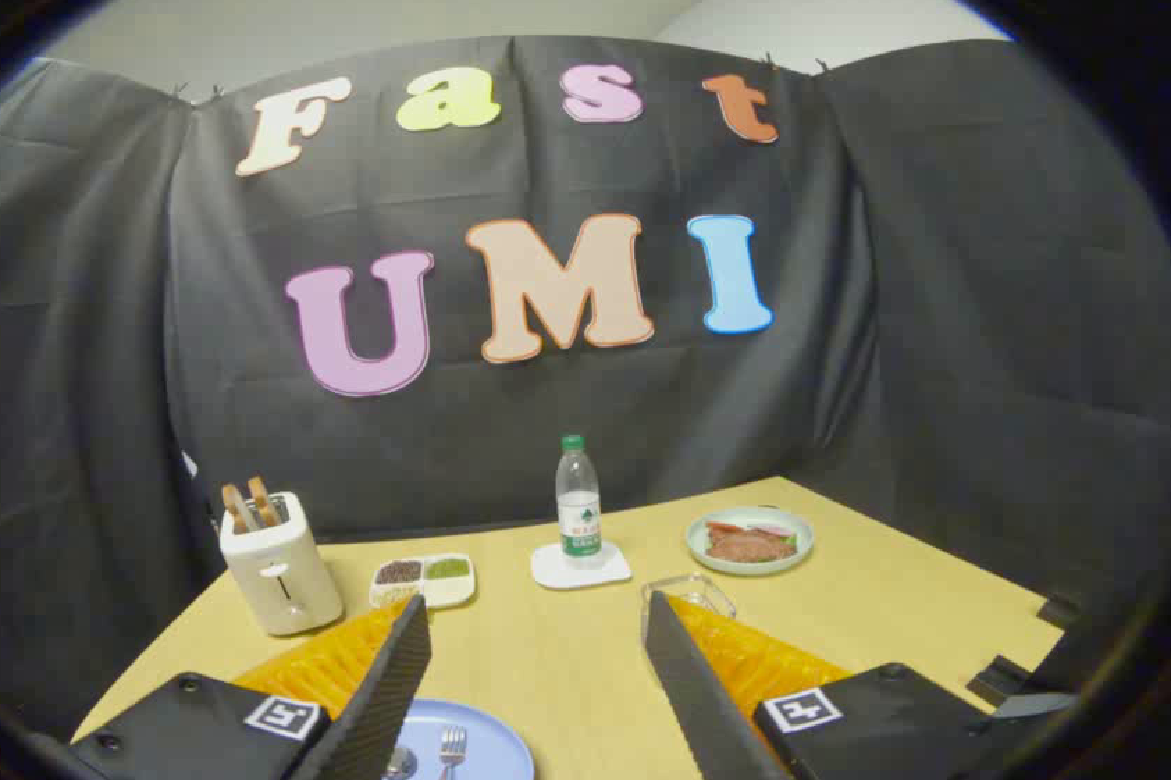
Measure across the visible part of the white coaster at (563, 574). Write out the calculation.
Actual span ~ 14.8 cm
Edges: (532, 567), (626, 562)
Span in the image = sqrt((626 - 532)**2 + (567 - 562)**2) = 94 px
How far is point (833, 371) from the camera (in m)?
0.92
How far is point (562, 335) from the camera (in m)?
0.90
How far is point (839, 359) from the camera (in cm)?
90.7
